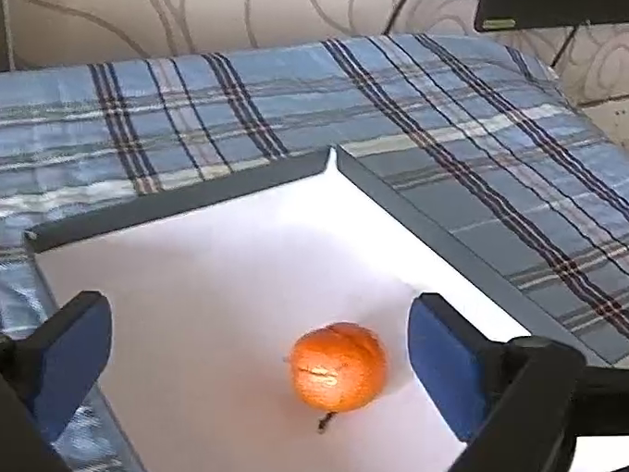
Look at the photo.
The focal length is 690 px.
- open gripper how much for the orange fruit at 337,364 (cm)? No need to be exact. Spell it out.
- four centimetres
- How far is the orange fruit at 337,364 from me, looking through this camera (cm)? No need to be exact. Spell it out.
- twenty-six centimetres
